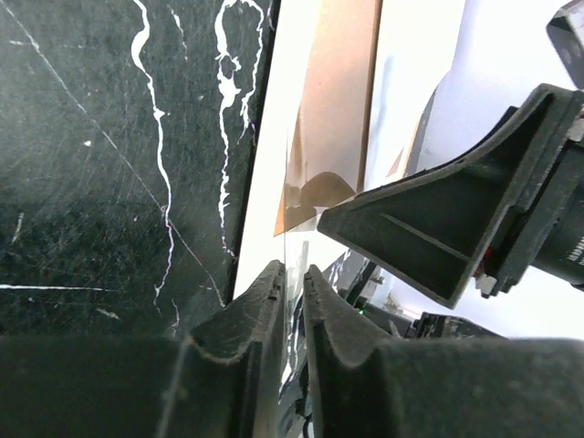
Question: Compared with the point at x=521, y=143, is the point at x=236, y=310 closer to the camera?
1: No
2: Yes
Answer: 2

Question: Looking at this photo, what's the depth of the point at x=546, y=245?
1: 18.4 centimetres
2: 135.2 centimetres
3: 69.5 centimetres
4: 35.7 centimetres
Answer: 1

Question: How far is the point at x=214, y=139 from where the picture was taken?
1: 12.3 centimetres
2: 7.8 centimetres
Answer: 1

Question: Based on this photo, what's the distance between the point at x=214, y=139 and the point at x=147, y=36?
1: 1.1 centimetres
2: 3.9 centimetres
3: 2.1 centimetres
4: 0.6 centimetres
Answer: 2

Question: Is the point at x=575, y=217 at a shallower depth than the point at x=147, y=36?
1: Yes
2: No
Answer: 2

